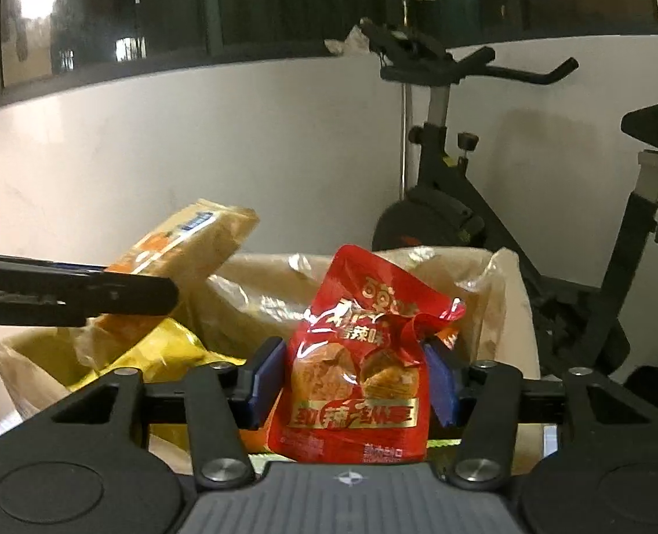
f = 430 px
Prompt: depth of the spot at pixel (305, 109) relative to the spot at pixel (10, 231), how much more
Response: 38.8 cm

Prompt: How much farther from the viewer is the spot at pixel (639, 319) than the spot at pixel (584, 408)?
Response: 87.6 cm

Prompt: camera to the spot at pixel (247, 169) distance pls
Response: 121.4 cm

Prompt: Work out how far the spot at pixel (10, 231) is from the spot at pixel (453, 8).
Response: 160.7 cm

Prompt: How far into the scene is the spot at pixel (453, 8), counting from the camera?
Response: 134.5 cm

Prompt: Camera-to-spot at pixel (420, 211) range?
Response: 117.5 cm

